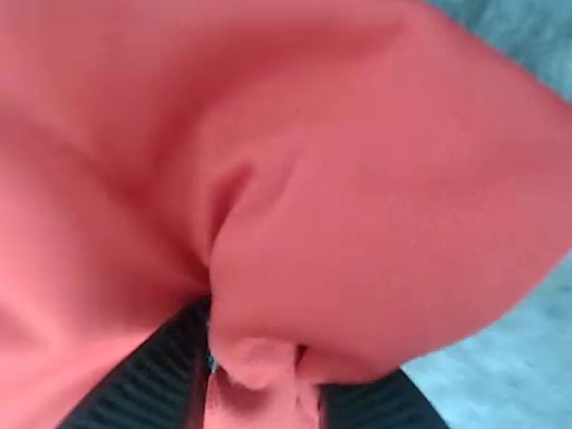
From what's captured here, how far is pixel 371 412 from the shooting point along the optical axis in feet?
0.295

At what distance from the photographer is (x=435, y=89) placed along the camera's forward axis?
91 millimetres

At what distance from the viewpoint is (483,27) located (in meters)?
0.090

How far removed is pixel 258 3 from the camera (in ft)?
0.276

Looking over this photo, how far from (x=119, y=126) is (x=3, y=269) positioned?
4.5cm

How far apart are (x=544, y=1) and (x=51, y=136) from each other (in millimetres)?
96

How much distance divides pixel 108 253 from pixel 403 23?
0.079m

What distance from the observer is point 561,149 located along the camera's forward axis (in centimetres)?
9.7

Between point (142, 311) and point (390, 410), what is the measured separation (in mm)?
66

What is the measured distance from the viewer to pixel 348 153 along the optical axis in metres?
0.099

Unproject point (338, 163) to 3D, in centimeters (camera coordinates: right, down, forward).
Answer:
(1.0, -1.0, 10.0)

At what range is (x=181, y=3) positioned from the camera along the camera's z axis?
8.5 centimetres

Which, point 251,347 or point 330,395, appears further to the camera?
point 251,347

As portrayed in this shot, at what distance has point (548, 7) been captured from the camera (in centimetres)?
8.9

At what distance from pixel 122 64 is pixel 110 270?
0.162 feet

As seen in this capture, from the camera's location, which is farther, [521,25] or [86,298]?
[86,298]

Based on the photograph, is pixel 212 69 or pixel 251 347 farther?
pixel 251 347

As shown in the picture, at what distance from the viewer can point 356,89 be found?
9.3cm

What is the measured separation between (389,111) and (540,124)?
2.9 cm

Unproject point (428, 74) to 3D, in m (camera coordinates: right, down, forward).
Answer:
(0.025, -0.025, 0.090)

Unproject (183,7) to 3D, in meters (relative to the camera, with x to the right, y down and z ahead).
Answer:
(-0.017, -0.034, 0.085)
